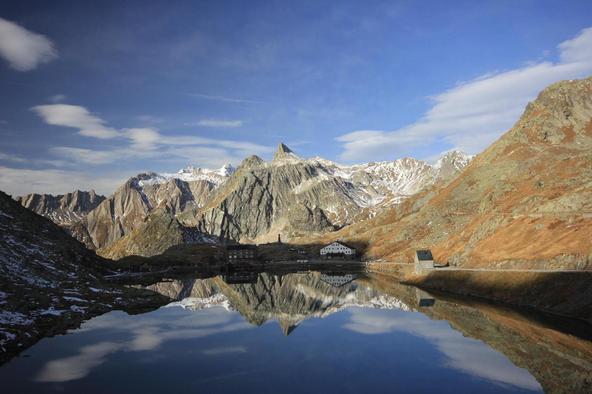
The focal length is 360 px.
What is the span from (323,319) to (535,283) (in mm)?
36565

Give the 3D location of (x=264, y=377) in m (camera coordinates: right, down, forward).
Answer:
(-3.21, 18.33, 37.06)

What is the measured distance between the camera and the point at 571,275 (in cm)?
5622

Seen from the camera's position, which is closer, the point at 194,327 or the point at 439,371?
the point at 439,371

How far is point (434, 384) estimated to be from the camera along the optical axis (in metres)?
34.3

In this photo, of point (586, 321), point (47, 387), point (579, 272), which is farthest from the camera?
point (579, 272)

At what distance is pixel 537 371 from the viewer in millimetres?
35656

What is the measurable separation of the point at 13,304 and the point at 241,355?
120 feet

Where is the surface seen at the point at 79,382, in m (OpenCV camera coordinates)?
(-21.40, 18.34, 35.97)

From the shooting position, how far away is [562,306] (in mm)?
53156

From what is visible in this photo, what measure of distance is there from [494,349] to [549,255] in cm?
3205

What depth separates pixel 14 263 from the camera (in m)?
68.5

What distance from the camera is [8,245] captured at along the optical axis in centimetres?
7294

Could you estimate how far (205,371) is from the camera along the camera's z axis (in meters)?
38.9

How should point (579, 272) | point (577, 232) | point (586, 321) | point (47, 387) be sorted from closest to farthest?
point (47, 387) < point (586, 321) < point (579, 272) < point (577, 232)

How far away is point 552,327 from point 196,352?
46270 mm

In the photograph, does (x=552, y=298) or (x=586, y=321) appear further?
(x=552, y=298)

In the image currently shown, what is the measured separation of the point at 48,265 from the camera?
250 ft

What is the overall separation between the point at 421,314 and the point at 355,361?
2660cm

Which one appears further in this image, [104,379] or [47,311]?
[47,311]

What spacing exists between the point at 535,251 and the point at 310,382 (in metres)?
56.1

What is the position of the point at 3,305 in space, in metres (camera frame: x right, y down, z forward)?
(-42.25, 15.70, 52.69)

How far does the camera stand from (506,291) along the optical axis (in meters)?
66.6
